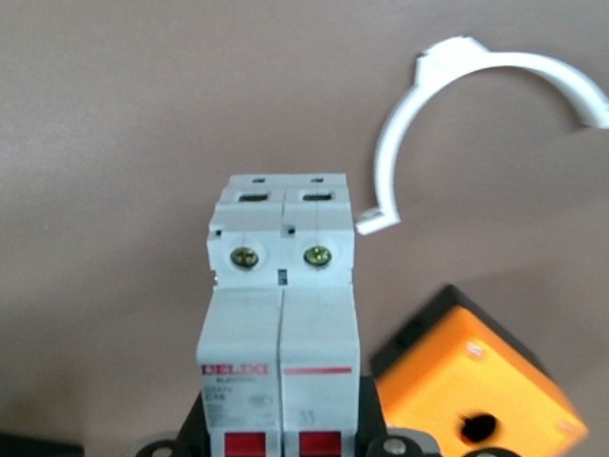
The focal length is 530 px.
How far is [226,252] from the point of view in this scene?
0.131 meters

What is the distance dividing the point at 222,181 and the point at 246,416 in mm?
185

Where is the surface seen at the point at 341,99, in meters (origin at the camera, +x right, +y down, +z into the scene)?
(0.020, -0.067, 0.272)

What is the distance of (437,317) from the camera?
28.8cm

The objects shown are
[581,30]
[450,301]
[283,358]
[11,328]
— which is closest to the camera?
[283,358]

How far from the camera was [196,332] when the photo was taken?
12.69 inches

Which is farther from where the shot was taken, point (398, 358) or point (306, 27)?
point (398, 358)

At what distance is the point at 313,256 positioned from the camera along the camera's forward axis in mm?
131

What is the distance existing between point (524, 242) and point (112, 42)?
9.69 inches

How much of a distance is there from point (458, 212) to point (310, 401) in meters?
0.193

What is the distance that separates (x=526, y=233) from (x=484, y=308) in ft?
0.165

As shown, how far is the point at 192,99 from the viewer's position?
278 mm

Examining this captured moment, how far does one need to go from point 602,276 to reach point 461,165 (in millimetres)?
108

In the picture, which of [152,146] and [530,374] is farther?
[152,146]

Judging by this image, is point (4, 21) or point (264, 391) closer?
point (264, 391)

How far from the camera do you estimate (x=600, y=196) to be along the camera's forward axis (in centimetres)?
28.0

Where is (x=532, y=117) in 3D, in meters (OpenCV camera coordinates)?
(0.119, -0.058, 0.269)

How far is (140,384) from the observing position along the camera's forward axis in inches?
13.27

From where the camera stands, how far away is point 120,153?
289 mm

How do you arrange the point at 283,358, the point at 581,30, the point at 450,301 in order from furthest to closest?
the point at 450,301
the point at 581,30
the point at 283,358

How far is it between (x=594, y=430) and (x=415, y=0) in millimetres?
283

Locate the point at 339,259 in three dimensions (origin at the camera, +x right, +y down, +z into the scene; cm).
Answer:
(0.9, 0.8, 13.1)

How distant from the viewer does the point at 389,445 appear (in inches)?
4.65
